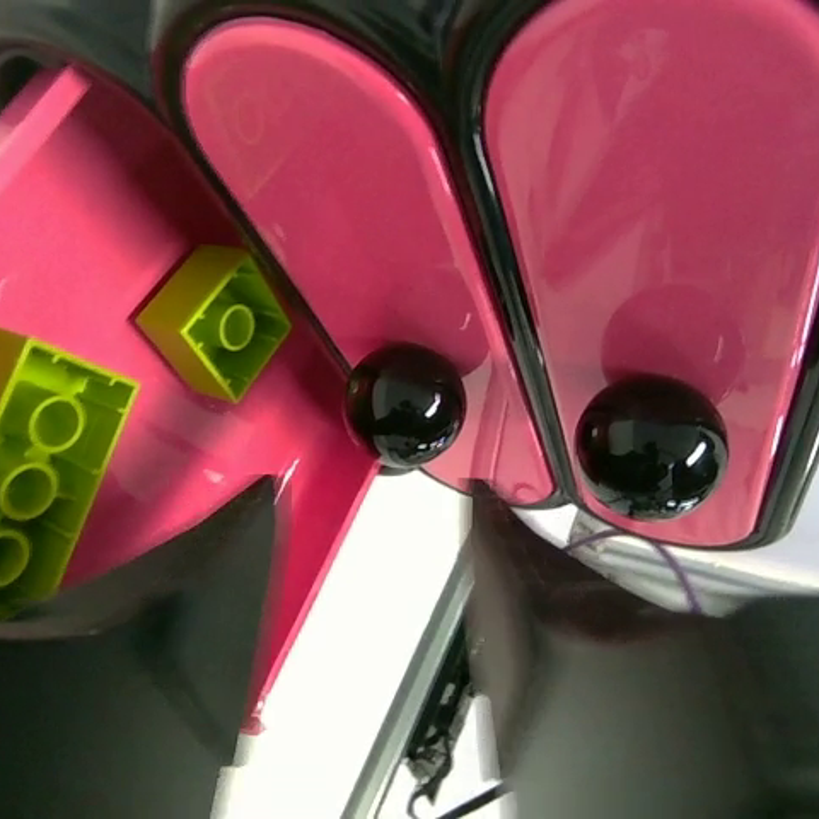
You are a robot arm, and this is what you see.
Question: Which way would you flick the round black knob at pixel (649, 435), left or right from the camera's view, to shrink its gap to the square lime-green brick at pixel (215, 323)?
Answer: left

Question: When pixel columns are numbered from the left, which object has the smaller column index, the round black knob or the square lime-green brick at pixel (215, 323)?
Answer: the square lime-green brick

